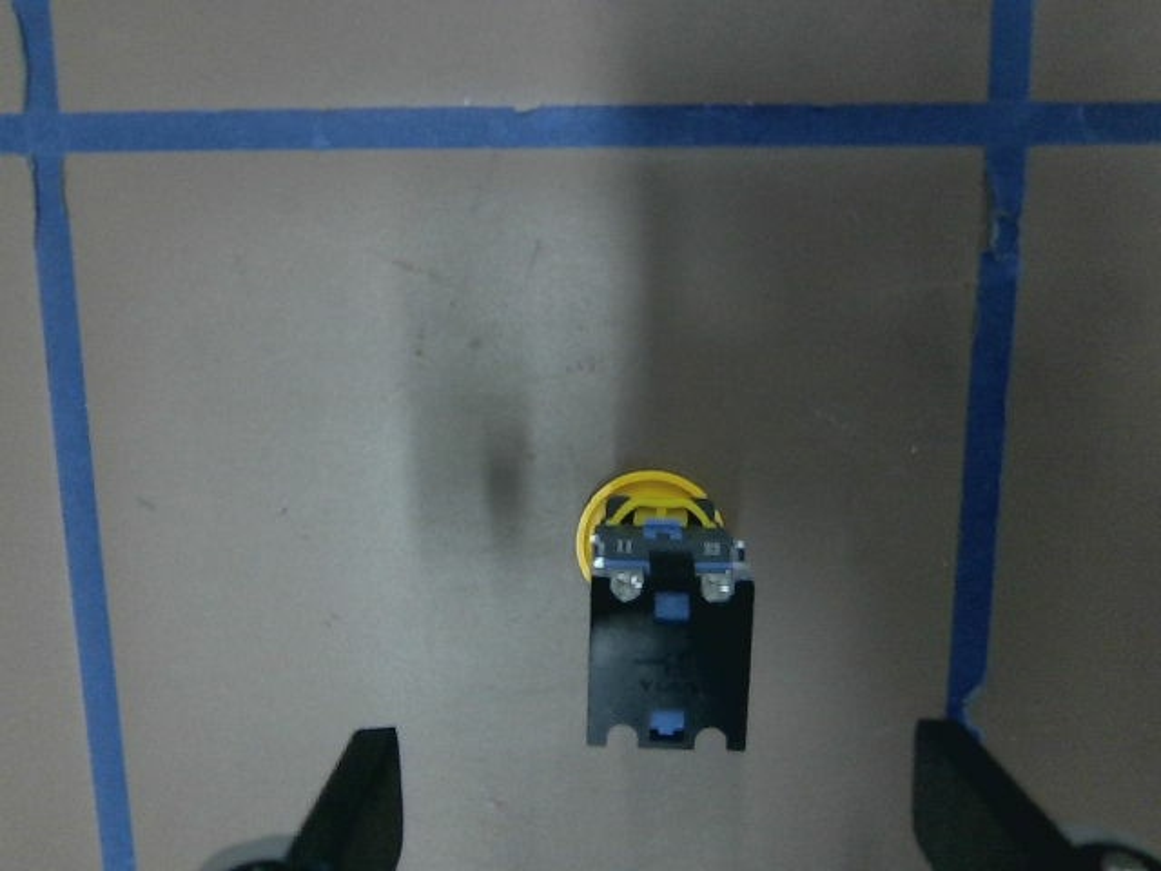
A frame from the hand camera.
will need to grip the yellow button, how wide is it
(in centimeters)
I'd say 2.9 cm.
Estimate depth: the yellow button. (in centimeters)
Roughly 15.1 cm.
